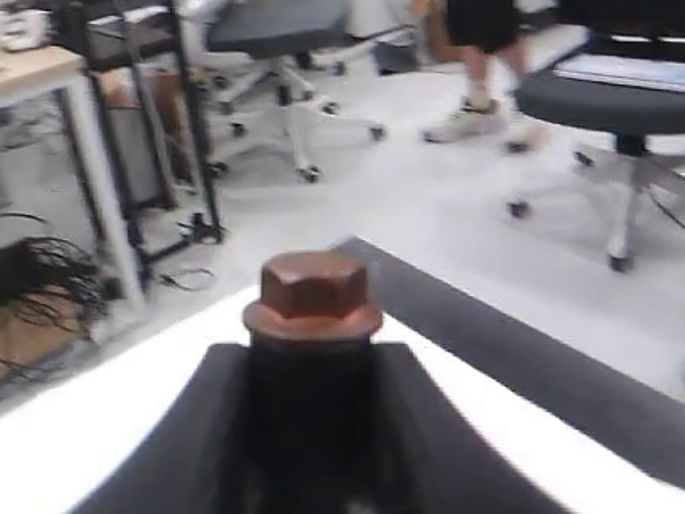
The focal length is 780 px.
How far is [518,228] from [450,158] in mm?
506

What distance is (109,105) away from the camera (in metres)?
2.380

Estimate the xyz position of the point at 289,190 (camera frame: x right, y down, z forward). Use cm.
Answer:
(-17.8, -22.3, 258.9)

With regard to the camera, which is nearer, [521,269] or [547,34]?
[521,269]

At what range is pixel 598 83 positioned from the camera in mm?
1998

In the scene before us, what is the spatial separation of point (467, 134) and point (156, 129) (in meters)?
1.077

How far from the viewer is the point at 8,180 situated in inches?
114.52

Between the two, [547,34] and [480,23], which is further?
[547,34]

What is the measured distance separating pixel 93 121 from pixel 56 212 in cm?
90.1

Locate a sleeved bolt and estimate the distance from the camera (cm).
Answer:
[309, 293], 10.7 cm

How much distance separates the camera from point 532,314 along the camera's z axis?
1862 millimetres

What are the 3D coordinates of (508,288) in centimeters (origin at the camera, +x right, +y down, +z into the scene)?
(40.7, 7.6, 195.2)

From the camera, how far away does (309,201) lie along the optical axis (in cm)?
250.3

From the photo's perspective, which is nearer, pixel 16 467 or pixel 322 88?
pixel 16 467

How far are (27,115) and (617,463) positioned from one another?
308.1cm

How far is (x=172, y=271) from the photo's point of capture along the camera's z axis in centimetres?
226.5

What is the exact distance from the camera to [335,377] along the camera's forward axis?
10.6 cm

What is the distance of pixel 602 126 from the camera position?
1.933 metres
